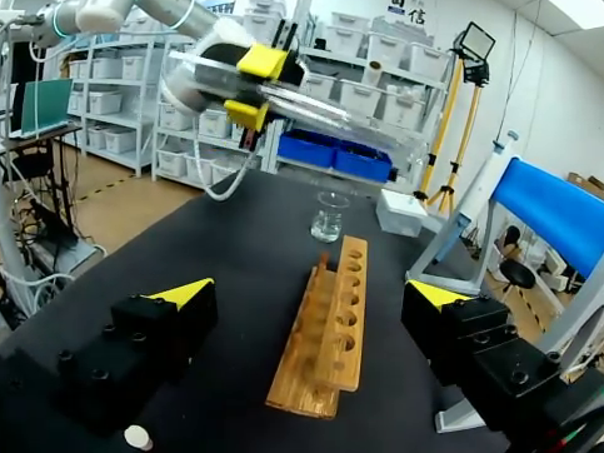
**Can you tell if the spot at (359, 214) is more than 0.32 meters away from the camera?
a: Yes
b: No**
a

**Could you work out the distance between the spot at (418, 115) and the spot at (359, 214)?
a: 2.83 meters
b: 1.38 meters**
b

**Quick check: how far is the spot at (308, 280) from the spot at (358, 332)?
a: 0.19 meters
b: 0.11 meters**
a

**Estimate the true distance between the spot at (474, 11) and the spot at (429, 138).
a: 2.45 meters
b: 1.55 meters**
b

